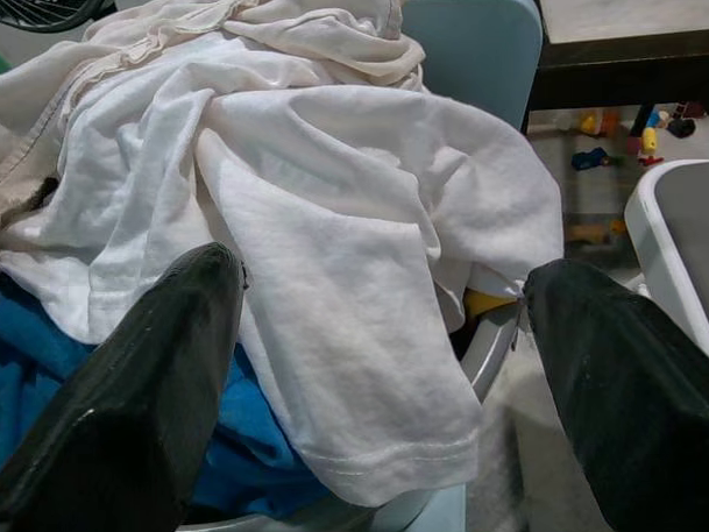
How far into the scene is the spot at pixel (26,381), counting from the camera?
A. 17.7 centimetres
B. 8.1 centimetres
A.
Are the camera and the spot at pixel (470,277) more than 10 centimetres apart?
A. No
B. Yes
B.
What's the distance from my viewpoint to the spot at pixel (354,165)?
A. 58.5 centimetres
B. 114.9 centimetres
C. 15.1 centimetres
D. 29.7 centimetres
C.
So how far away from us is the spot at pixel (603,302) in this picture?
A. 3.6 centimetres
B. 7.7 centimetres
B.
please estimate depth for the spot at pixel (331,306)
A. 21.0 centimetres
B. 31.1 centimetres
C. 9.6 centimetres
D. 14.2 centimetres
D.
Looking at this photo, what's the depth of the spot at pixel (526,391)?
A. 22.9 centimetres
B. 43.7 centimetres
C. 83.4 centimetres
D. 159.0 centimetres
C.
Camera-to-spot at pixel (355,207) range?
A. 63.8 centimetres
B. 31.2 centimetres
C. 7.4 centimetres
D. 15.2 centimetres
D.
